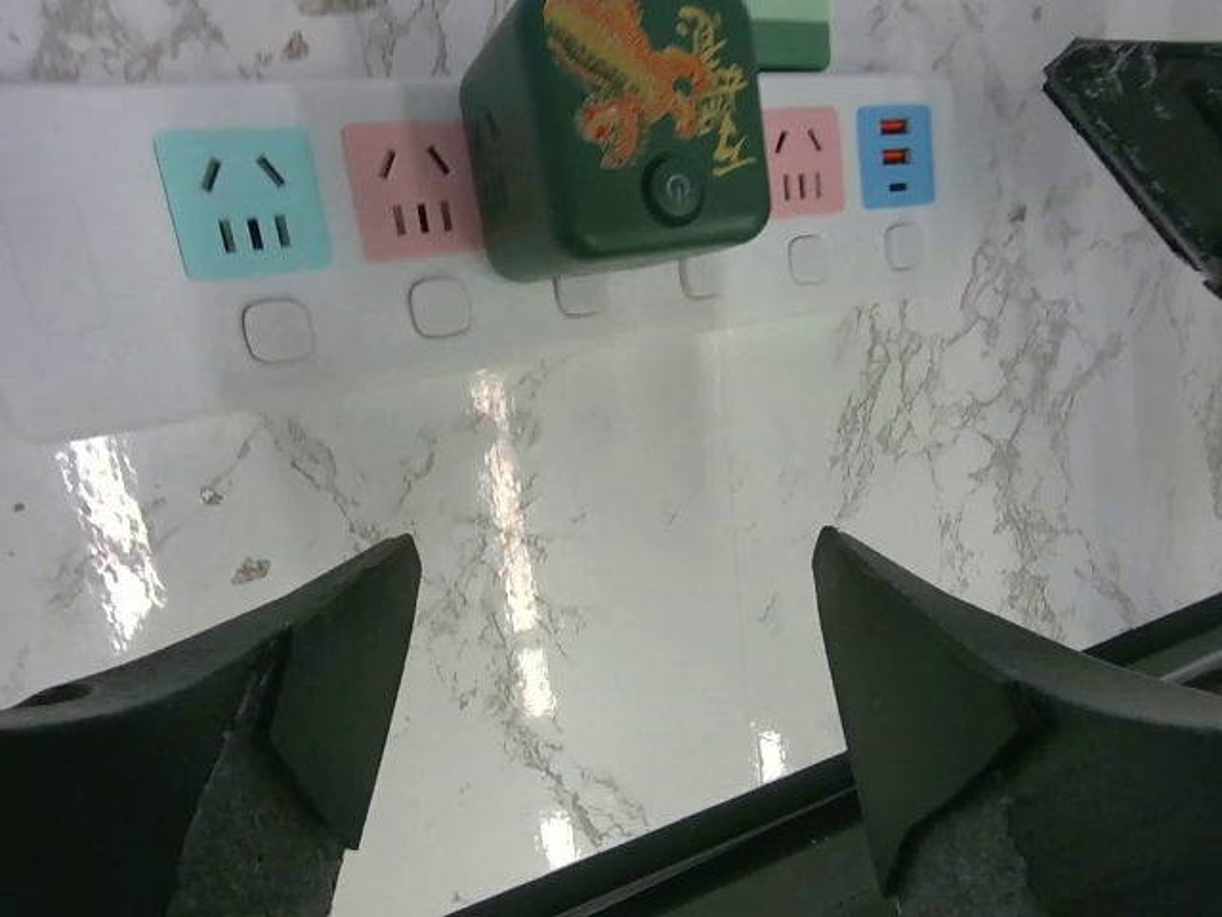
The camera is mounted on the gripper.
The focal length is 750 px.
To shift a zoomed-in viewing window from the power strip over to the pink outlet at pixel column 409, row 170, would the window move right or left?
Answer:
right
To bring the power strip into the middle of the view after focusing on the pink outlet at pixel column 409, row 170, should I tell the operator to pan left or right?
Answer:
left
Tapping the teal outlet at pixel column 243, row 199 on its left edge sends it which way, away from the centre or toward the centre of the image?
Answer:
toward the centre
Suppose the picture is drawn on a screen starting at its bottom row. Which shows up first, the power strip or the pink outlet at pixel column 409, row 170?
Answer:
the power strip
